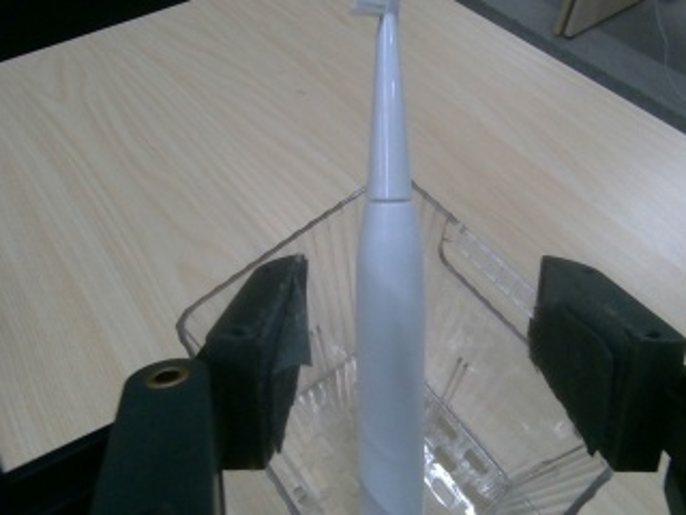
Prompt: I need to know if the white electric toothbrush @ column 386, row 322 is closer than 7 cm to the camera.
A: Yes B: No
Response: B

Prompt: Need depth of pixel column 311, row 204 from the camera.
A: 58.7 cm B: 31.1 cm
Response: B

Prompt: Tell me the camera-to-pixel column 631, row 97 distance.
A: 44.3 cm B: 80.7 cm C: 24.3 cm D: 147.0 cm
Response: D

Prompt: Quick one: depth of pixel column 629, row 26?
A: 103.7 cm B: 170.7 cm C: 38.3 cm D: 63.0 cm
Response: B

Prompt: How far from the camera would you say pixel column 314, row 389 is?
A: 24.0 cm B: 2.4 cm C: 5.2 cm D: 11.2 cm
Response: A

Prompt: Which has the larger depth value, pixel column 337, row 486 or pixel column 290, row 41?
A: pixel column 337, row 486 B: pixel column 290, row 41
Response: B

